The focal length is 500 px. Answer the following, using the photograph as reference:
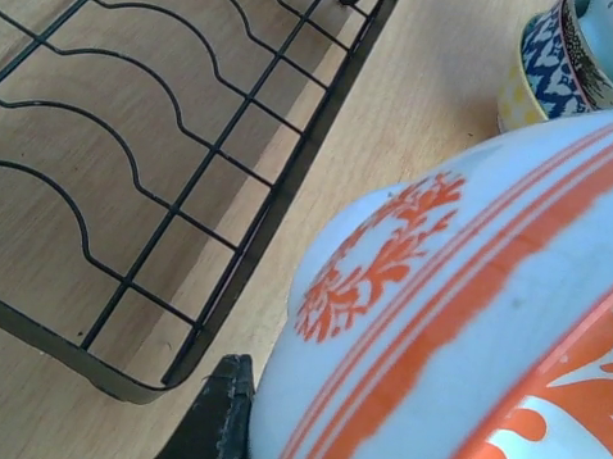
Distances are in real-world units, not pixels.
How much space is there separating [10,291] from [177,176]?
87 millimetres

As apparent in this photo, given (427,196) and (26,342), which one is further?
(26,342)

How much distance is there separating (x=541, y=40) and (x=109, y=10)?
0.780 ft

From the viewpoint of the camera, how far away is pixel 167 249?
22.3 centimetres

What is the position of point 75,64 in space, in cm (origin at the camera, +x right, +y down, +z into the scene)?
(-11.3, -8.0, 23.5)

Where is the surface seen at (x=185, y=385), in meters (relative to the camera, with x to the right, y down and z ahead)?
(-0.050, 0.064, 0.206)

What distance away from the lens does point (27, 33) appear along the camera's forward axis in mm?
227

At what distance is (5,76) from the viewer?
0.677 ft

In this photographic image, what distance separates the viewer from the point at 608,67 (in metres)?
0.256

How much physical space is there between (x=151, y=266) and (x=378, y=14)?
0.601 ft

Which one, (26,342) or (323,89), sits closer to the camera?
(26,342)

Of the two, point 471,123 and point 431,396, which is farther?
point 471,123

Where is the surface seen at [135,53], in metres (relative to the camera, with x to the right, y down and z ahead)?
(-0.089, -0.091, 0.251)

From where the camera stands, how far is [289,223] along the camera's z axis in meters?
0.254

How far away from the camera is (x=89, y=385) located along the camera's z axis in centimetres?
19.1

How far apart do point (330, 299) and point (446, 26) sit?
1.172ft

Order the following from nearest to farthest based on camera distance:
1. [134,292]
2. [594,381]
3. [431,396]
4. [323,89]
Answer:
[431,396] < [594,381] < [134,292] < [323,89]

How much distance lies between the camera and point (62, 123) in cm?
22.3

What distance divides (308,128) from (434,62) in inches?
5.40

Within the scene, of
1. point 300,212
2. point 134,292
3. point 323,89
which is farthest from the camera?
point 323,89

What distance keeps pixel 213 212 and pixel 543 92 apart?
0.194 metres

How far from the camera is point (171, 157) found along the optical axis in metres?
0.239

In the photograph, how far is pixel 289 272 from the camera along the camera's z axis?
0.801 feet
